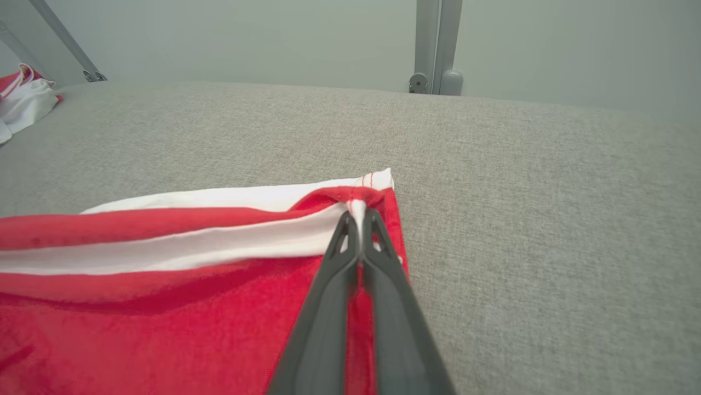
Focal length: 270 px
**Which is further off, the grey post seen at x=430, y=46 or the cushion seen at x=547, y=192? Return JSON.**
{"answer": "grey post"}

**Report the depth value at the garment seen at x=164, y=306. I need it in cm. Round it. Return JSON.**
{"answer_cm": 12}

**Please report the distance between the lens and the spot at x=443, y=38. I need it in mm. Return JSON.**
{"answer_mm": 478}

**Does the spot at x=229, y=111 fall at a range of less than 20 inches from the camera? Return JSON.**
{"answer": true}

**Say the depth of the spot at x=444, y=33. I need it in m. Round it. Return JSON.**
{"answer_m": 0.47}

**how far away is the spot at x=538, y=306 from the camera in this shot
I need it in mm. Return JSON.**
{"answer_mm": 116}

